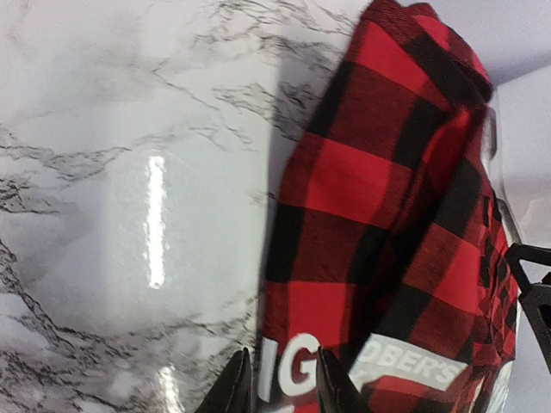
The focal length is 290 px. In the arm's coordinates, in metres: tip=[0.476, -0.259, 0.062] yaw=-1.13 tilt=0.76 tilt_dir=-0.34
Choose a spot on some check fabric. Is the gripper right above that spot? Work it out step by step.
Check fabric: pixel (389, 244)
Where the gripper would land: (229, 328)
Gap right in the image ≈ 0.081 m
Gap up in the image ≈ 0.039 m
Image right, in the arm's axes = (cos(yaw), sin(yaw)) = (cos(-1.13), sin(-1.13)) = (0.427, -0.904)
Image up, in the arm's axes = (-sin(yaw), cos(yaw)) = (0.904, 0.427)
Move = gap right × image right + gap up × image up = 0.081 × (0.427, -0.904) + 0.039 × (0.904, 0.427) = (0.070, -0.057) m
Goal = tip + move = (0.476, -0.259) + (0.070, -0.057) = (0.546, -0.316) m
Distance to move = √(0.070² + (-0.057)²) = 0.090 m
Lined up (within 0.02 m)? 0.090 ≥ 0.02, so no
